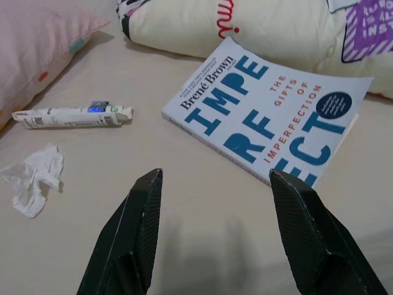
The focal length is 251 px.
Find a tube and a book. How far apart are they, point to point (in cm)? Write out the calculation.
Tube: pixel (72, 116), depth ≈ 31.3 cm
Book: pixel (263, 110), depth ≈ 30.0 cm
Gap in the image plane ≈ 23.7 cm
Depth gap = 31.3 − 30.0 = 1.3 cm
Total distance = √(gap in the image plane² + depth gap²) = √(23.7² + 1.3²) = 23.7 cm
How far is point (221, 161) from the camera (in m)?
0.282
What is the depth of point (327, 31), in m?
0.299
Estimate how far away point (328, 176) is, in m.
0.267
